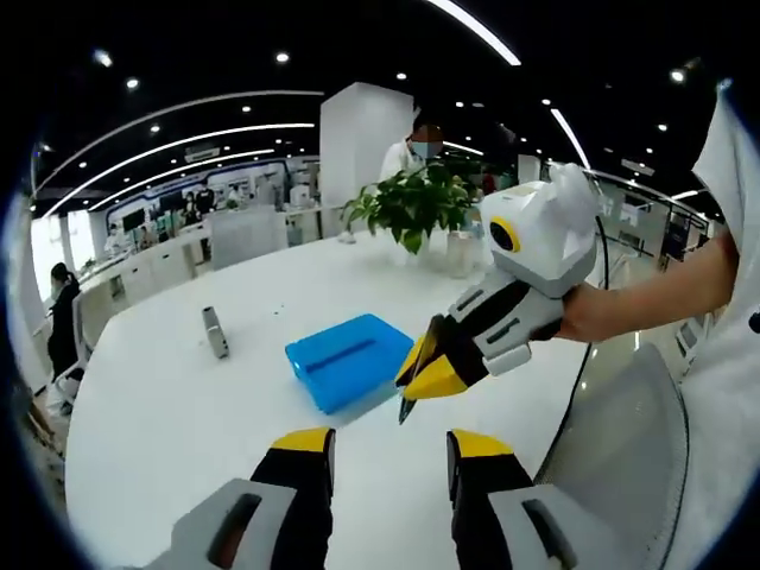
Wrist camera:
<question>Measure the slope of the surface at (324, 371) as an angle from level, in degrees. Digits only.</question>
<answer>3</answer>
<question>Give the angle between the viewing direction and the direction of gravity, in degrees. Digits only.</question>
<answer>66</answer>
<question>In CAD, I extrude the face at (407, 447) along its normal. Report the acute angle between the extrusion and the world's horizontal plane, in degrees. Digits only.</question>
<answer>90</answer>
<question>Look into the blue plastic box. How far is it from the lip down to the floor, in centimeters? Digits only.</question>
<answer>4.9</answer>
